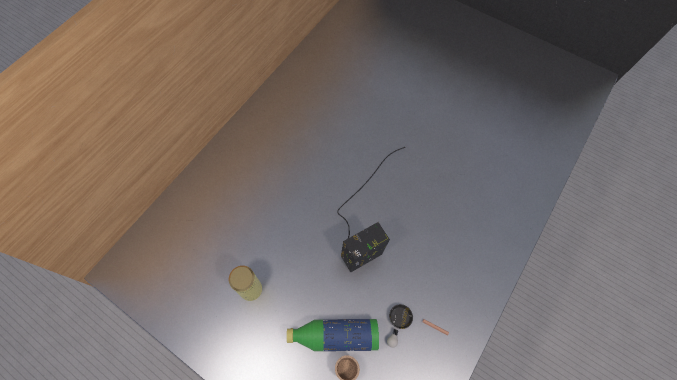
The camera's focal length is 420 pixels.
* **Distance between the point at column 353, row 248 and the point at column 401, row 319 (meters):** 0.21
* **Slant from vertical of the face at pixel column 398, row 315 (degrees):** 89
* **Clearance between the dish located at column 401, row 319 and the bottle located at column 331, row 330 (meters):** 0.03
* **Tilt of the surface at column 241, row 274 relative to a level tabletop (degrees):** 0
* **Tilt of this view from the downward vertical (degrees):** 23
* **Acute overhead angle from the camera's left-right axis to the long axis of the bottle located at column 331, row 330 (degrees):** 2
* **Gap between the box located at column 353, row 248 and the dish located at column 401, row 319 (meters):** 0.11
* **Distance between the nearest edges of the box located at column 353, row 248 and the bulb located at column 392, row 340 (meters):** 0.15
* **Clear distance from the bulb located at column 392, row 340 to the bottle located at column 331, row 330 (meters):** 0.02
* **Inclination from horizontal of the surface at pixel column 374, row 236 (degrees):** 0
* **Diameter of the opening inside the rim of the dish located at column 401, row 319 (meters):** 0.05
